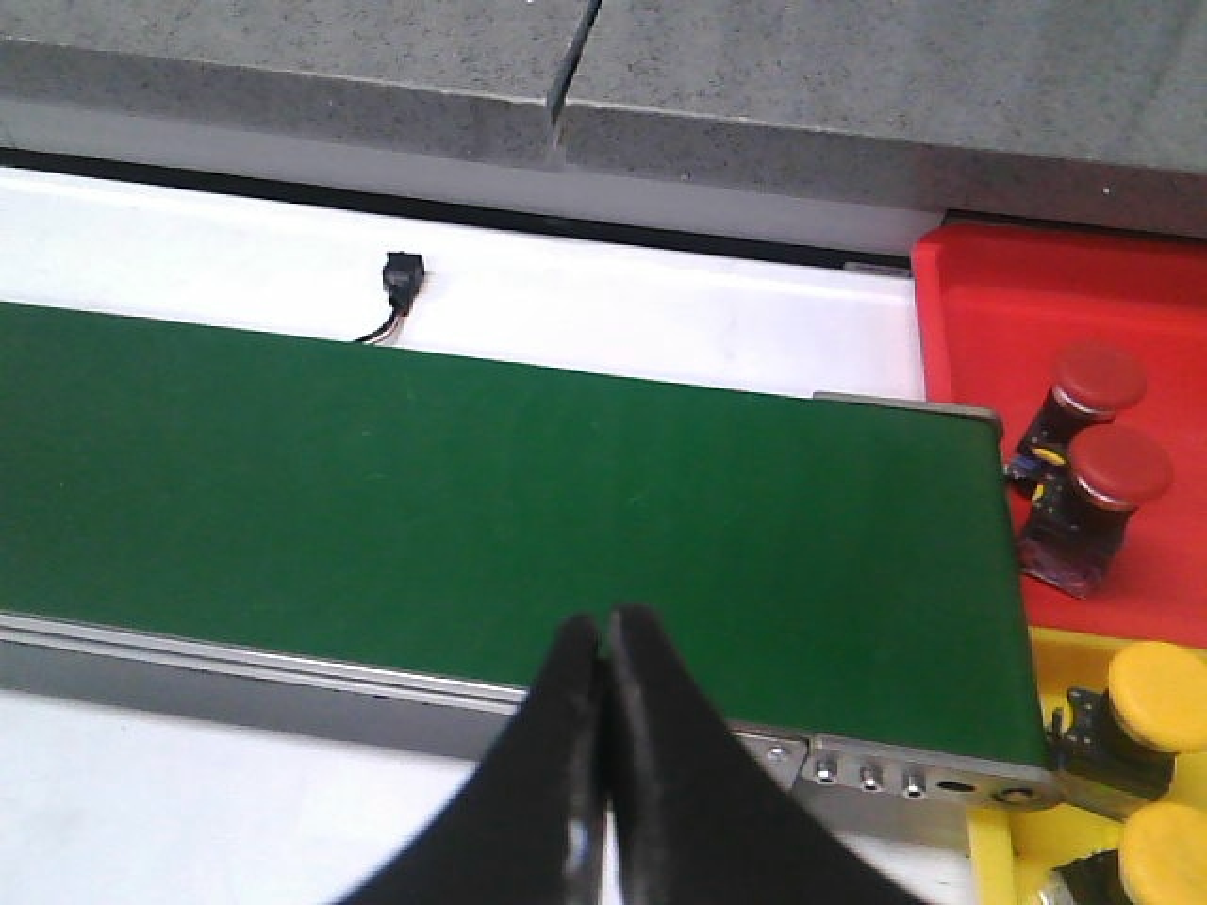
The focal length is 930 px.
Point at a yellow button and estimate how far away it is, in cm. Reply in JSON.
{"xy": [1155, 679], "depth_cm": 30.8}
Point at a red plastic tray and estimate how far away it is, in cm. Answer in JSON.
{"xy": [1008, 293], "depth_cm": 53.4}
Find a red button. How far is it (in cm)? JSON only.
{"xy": [1100, 376], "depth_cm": 39.5}
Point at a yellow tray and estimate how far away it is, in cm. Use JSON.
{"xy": [1015, 847], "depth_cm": 34.7}
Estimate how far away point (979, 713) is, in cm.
30.8
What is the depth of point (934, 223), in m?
0.526
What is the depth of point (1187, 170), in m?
0.464
